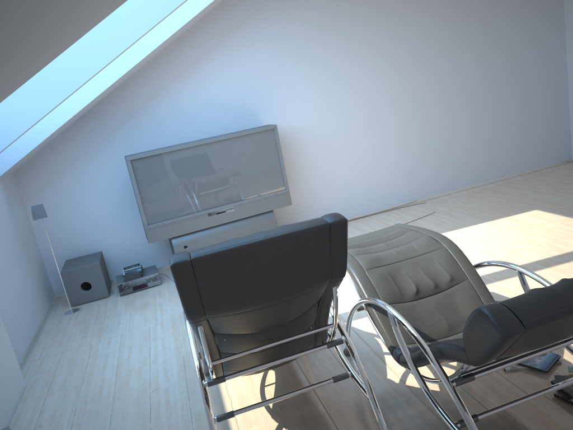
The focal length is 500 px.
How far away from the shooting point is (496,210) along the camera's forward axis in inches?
228

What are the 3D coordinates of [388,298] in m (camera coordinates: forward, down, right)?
(2.84, 0.48, 0.58)

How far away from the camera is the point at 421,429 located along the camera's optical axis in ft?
8.35

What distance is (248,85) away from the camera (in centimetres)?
587

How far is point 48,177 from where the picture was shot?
5477mm

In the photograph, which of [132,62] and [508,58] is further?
[508,58]

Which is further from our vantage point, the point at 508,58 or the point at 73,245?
the point at 508,58

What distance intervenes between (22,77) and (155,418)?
83.1 inches

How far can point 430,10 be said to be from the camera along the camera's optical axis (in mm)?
6291

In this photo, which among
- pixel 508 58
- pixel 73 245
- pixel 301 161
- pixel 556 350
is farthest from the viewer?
pixel 508 58

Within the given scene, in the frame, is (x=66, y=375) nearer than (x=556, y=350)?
No

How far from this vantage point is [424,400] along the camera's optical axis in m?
2.77

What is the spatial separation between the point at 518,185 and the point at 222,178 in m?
3.96

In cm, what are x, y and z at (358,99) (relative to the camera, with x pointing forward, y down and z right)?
(626, -146, 91)

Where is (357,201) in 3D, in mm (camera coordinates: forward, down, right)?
(6514, -173, 929)

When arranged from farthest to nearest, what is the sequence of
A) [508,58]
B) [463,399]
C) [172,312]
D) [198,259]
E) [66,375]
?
1. [508,58]
2. [172,312]
3. [66,375]
4. [463,399]
5. [198,259]

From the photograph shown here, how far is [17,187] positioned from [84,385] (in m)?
2.69

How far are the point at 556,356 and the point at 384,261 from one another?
1.11 metres

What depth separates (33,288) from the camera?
5.02 metres

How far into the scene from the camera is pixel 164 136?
5718 millimetres

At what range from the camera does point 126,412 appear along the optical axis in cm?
321

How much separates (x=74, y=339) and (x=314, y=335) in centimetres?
280

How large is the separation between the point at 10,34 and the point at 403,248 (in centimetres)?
242
